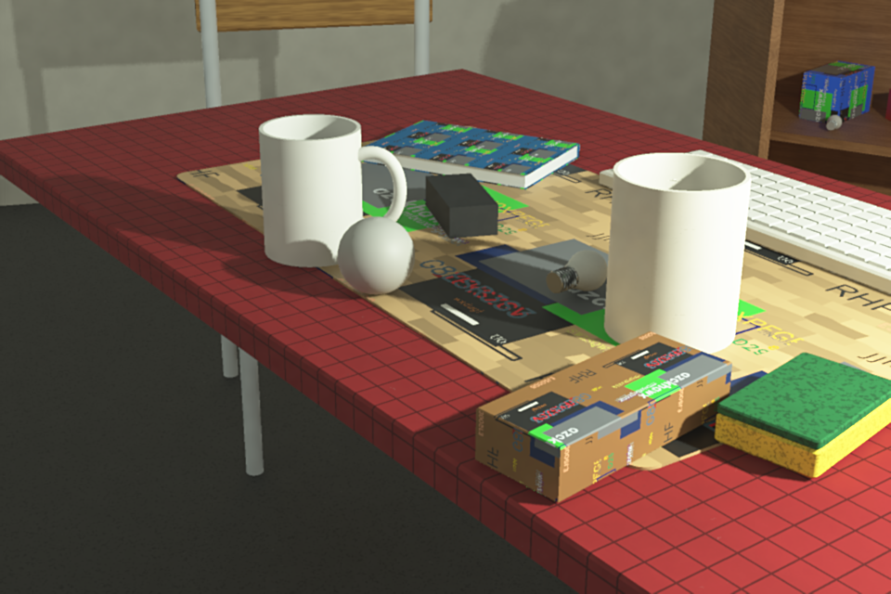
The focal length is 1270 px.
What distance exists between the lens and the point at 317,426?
2.27 meters

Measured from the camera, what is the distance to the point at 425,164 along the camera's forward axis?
121.7 cm

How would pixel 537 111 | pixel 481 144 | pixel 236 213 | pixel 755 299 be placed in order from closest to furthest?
pixel 755 299 → pixel 236 213 → pixel 481 144 → pixel 537 111

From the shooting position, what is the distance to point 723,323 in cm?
84.3

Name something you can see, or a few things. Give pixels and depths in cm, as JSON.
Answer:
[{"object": "sponge", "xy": [806, 414], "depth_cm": 71.4}, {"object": "box", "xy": [600, 414], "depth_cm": 69.3}]

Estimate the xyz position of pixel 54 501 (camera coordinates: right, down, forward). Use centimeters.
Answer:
(-62.5, 32.7, 203.6)

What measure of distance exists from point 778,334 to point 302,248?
0.36 m

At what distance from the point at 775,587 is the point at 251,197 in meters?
0.67

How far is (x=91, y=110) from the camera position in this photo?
11.045 ft

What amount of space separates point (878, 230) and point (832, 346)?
211 millimetres

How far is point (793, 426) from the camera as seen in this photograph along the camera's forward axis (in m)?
0.70

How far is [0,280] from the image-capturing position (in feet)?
9.53

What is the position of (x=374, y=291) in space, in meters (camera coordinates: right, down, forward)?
(-0.051, -0.004, 0.919)

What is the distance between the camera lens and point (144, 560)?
188.8 centimetres

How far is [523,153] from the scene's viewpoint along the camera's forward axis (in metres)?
1.23

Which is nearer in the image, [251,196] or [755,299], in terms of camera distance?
[755,299]

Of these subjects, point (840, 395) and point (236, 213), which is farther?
point (236, 213)
